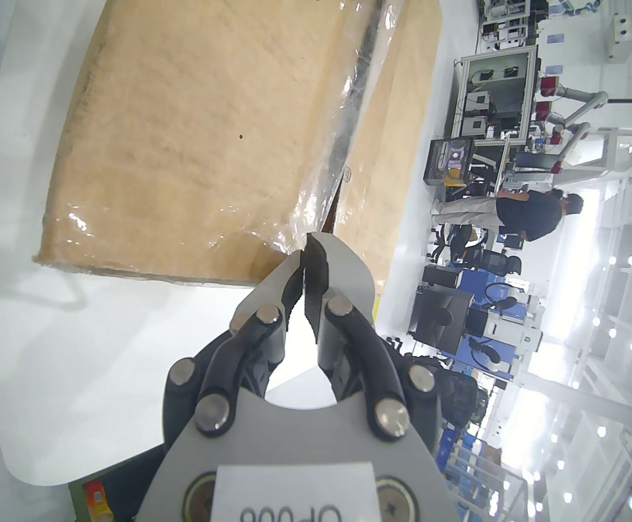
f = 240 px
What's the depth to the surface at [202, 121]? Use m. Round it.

Maybe 0.09 m.

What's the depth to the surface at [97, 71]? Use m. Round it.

Maybe 0.07 m.

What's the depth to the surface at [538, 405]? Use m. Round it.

Maybe 4.17 m.

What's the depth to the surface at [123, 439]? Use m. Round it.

Maybe 0.24 m.

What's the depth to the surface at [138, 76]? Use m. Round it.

Maybe 0.08 m.

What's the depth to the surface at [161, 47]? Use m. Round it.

Maybe 0.08 m.

